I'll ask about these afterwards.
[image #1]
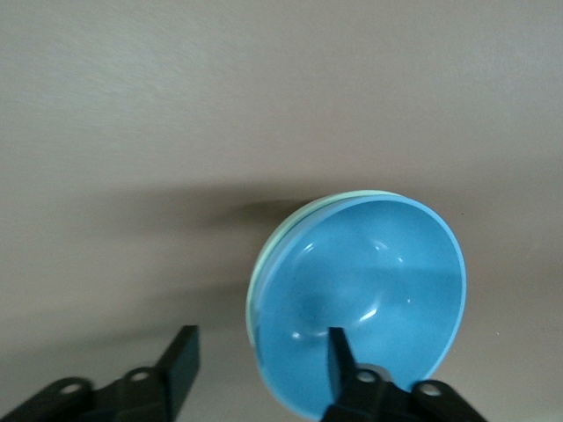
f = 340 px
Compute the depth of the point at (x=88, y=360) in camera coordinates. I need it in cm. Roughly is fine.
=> 24 centimetres
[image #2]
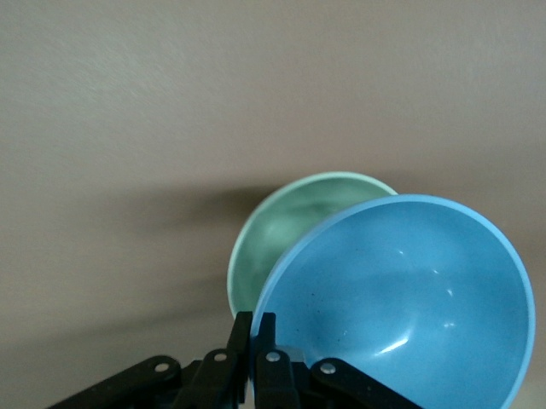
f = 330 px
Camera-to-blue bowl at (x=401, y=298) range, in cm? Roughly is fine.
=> 17 centimetres
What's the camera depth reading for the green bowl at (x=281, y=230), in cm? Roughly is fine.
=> 24 centimetres
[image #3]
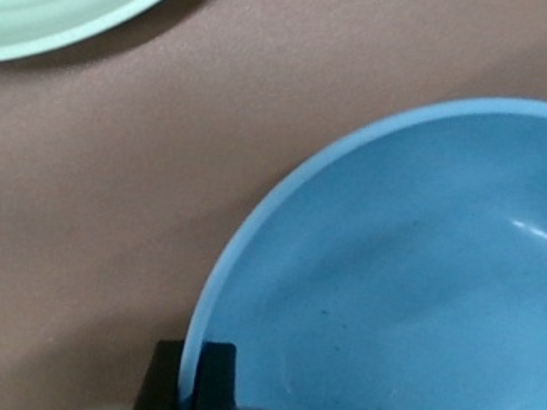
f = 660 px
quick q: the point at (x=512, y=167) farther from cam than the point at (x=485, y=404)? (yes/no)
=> no
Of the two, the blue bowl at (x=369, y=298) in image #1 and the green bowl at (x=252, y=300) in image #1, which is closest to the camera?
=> the green bowl
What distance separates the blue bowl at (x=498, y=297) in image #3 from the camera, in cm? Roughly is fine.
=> 18 centimetres
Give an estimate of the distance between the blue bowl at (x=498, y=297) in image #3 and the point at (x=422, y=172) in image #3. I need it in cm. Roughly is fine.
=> 4 centimetres
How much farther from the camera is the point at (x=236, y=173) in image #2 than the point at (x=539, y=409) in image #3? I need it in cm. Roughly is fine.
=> 6 centimetres
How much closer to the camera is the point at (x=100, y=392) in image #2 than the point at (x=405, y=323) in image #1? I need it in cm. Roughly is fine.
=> 14 centimetres
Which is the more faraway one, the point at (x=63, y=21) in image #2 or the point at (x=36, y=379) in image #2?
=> the point at (x=36, y=379) in image #2
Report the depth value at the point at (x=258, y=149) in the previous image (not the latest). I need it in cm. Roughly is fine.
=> 24 centimetres
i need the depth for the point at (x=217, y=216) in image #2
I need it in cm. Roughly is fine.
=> 25 centimetres
